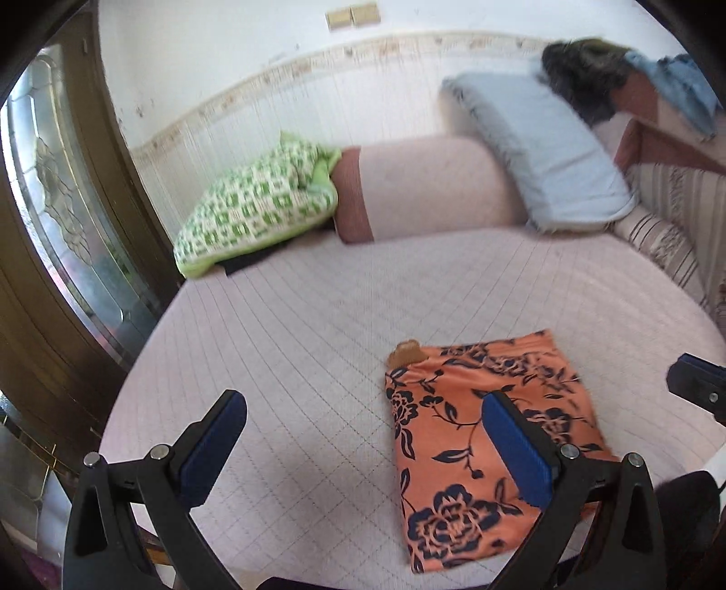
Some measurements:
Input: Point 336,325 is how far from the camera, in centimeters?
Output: approx. 49.2 centimeters
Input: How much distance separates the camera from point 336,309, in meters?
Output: approx. 0.527 meters
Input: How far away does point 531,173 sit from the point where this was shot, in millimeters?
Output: approx. 483 millimeters
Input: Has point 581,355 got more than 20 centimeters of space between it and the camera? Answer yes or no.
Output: yes
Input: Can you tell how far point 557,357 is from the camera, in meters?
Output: approx. 0.288 meters
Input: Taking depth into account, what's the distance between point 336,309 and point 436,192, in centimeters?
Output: approx. 39.6 centimeters
